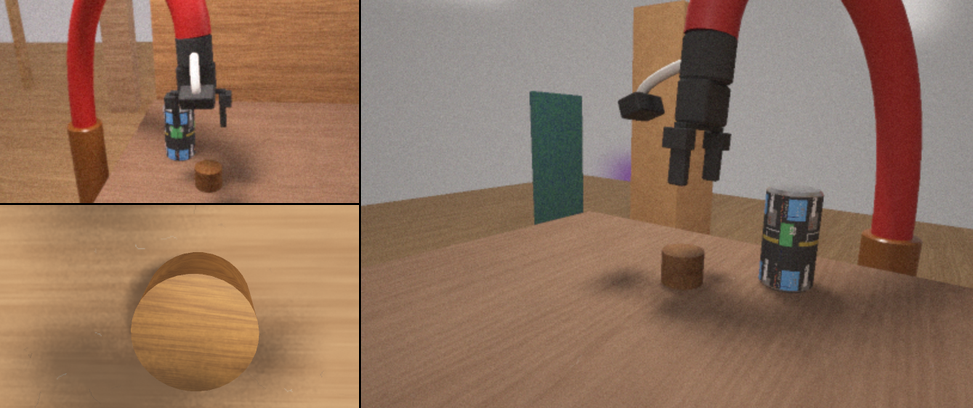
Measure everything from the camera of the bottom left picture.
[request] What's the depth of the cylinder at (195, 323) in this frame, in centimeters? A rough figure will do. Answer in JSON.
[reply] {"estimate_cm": 17}
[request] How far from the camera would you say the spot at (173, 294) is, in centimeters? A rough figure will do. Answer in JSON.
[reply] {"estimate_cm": 17}
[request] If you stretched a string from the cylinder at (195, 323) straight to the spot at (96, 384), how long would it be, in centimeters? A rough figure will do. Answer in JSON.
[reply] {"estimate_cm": 9}
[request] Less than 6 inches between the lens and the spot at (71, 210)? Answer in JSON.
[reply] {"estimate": false}
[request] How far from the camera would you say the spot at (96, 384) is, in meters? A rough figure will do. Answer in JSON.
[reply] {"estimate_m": 0.23}
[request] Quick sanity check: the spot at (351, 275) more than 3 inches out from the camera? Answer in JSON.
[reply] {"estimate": true}
